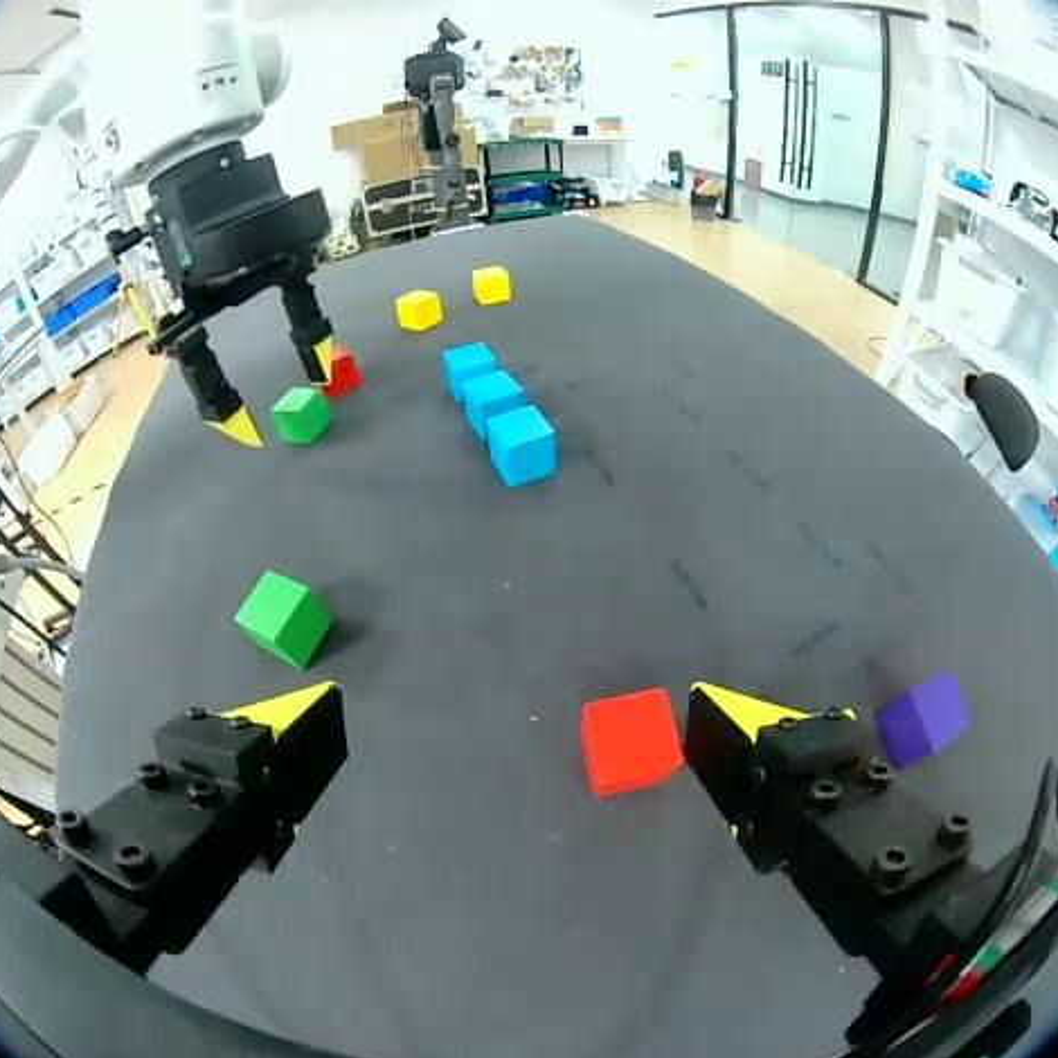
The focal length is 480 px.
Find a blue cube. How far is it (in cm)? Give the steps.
Pixel: (521, 437)
Edges: (512, 412), (535, 481)
Apparent span = √((535 - 512)² + (481 - 412)²) = 73 px
Actual span ≈ 4.1 cm
Distance from the camera = focal length · actual span / apparent span = 480 · 4.1 / 73 = 27.0 cm
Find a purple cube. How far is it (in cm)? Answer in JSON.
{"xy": [919, 721], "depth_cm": 13.3}
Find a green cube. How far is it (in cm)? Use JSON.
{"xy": [284, 617], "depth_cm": 18.5}
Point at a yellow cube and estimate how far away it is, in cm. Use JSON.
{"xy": [489, 280], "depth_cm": 42.8}
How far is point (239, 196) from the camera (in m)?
0.174
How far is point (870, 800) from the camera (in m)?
0.052
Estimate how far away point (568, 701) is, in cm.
18.6
